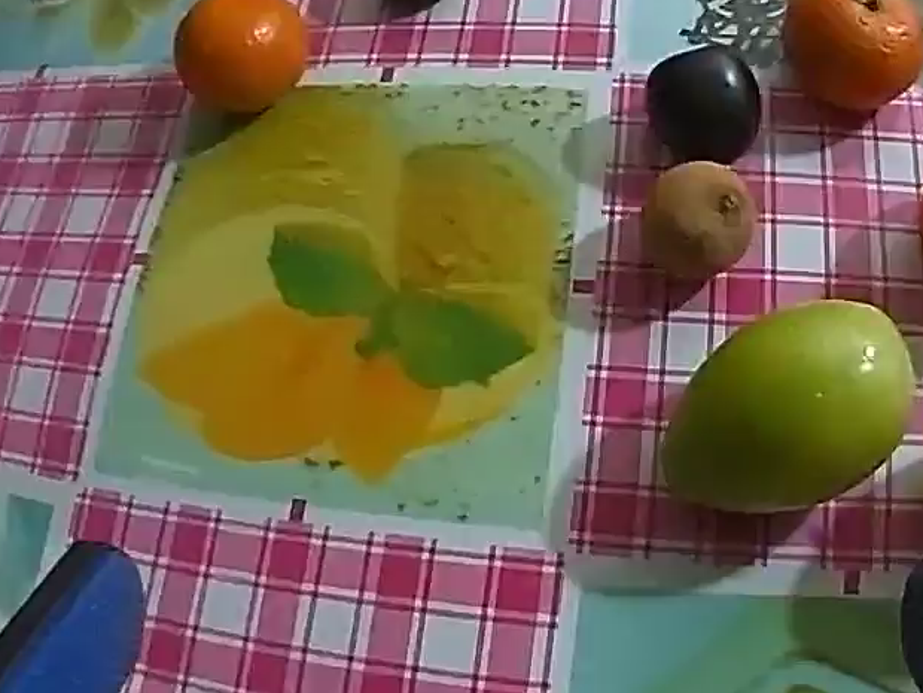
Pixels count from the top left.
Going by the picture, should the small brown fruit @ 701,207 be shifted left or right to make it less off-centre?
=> left
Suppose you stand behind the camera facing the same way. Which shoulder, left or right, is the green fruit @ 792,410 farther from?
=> left
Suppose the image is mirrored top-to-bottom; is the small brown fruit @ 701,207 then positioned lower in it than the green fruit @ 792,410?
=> yes
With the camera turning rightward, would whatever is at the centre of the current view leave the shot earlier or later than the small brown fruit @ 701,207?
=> earlier
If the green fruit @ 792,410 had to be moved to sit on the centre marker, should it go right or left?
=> left
